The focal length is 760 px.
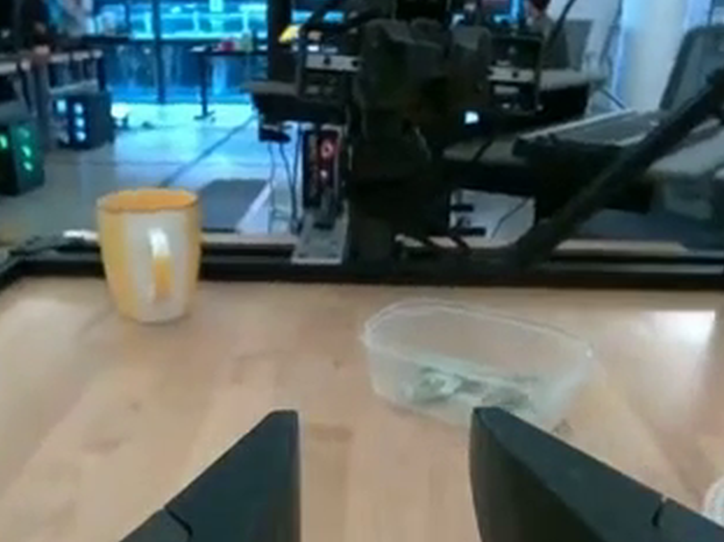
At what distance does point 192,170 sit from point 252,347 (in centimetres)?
466.3

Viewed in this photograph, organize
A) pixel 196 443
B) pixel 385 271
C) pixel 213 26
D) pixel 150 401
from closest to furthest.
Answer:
pixel 196 443
pixel 150 401
pixel 385 271
pixel 213 26

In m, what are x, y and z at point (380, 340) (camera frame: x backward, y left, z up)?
(-0.563, -0.013, -0.052)

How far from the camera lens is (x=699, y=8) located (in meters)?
3.84

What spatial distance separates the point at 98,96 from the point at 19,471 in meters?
5.31

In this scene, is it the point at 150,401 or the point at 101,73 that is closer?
the point at 150,401

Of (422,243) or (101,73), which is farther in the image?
(101,73)

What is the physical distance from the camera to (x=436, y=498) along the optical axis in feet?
1.31

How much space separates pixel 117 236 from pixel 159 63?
16.287 ft

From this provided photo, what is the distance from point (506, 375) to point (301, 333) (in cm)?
17.4

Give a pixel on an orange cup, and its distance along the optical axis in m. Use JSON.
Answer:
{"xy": [150, 254], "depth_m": 0.598}

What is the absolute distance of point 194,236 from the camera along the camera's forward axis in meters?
0.63

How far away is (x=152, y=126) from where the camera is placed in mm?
5530

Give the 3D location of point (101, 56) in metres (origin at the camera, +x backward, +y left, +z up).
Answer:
(-5.102, 1.792, 1.466)

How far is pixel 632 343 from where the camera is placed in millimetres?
617

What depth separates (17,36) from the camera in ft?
15.83

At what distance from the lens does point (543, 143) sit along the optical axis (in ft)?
3.31

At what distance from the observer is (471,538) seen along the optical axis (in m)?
0.37
